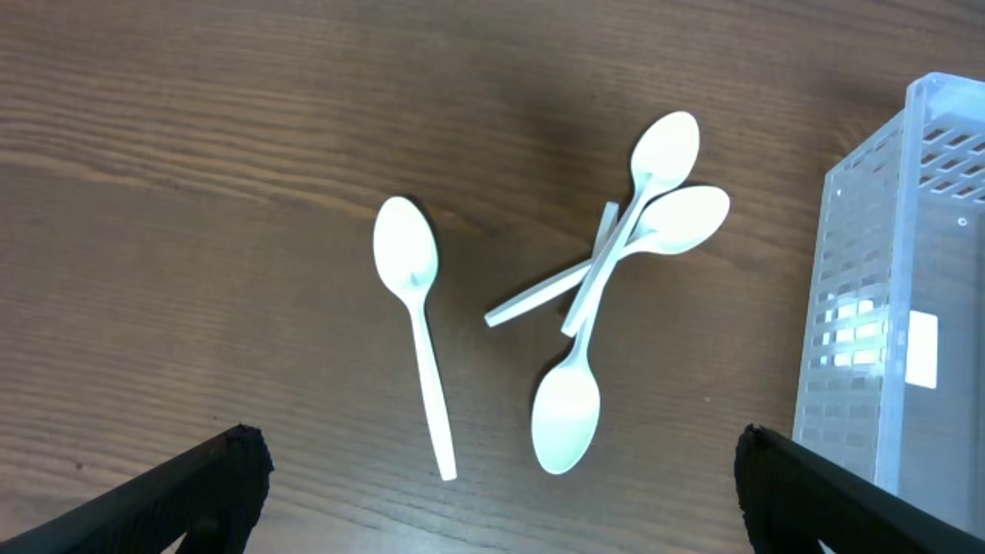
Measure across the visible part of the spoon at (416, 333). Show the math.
True size: about 15.0 cm
Opposite edges: (397, 198), (433, 446)
Apparent size = sqrt((433 - 397)^2 + (446 - 198)^2) = 251 px
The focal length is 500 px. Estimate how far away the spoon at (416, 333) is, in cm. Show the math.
Depth = focal length * true size / apparent size = 500 * 15.0 / 251 = 29.9 cm
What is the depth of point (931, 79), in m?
0.241
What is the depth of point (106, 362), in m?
0.297
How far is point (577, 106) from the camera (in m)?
0.338
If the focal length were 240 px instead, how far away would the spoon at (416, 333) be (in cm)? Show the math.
Depth = focal length * true size / apparent size = 240 * 15.0 / 251 = 14.3 cm
